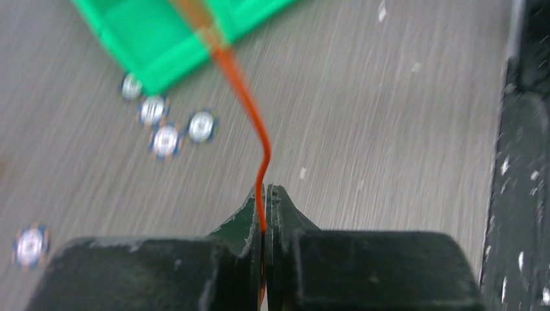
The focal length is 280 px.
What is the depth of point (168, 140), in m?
0.32
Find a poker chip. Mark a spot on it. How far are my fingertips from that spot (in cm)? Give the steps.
Where the fingertips would meet: at (268, 190), depth ≈ 14.9 cm
Poker chip: at (31, 243), depth ≈ 30.0 cm
Forward = object depth - fingertip depth = 30.0 - 14.9 = 15.1 cm
Right of the fingertips ≈ -26.0 cm
Down from the fingertips ≈ 7.6 cm
Total distance = √(forward² + right² + down²) = √(15.1² + (-26.0)² + 7.6²) = 31.0 cm
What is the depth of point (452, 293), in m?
0.03
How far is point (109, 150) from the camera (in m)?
0.33
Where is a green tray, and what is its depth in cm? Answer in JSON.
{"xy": [140, 29], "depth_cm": 36.8}
